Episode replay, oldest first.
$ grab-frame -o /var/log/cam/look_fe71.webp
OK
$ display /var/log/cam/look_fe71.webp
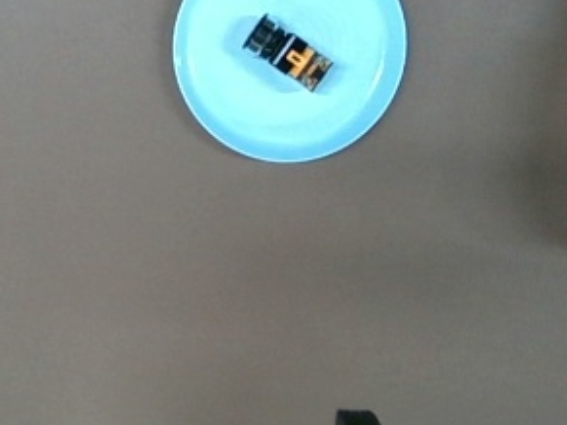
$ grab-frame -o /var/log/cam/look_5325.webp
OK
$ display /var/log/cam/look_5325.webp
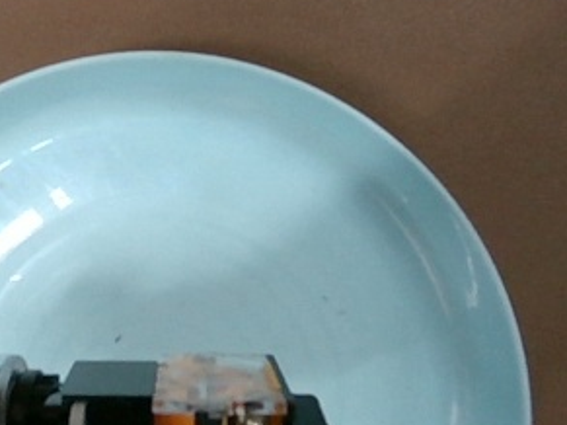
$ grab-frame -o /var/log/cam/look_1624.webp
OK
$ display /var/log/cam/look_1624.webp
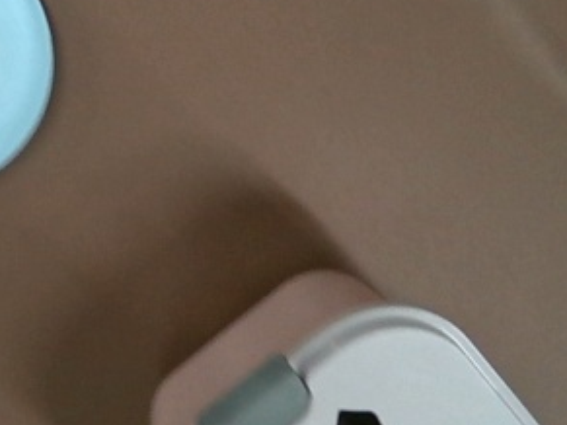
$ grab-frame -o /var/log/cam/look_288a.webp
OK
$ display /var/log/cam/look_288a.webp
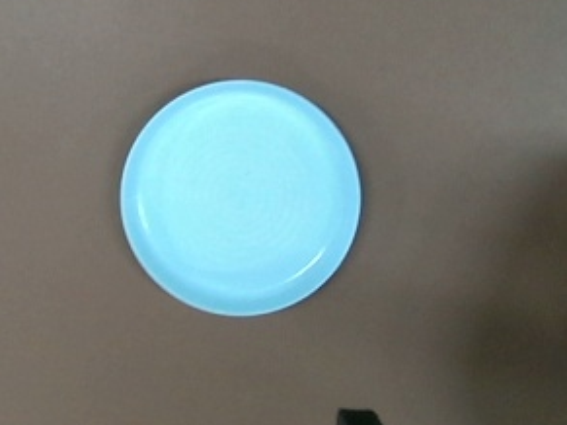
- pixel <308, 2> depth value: 589mm.
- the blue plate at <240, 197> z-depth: 606mm.
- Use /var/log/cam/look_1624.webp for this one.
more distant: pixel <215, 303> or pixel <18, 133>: Pixel <215, 303>.
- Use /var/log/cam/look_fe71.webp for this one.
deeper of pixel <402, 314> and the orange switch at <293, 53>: Pixel <402, 314>.
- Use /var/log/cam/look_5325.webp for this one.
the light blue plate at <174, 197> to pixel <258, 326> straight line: 40mm.
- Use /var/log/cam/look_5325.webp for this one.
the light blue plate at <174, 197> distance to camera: 197mm.
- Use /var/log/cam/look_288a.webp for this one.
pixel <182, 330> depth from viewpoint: 629mm.
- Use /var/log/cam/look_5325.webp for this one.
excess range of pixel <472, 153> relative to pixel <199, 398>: 79mm.
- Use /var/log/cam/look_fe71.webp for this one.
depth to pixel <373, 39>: 623mm.
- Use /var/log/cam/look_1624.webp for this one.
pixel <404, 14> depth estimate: 551mm.
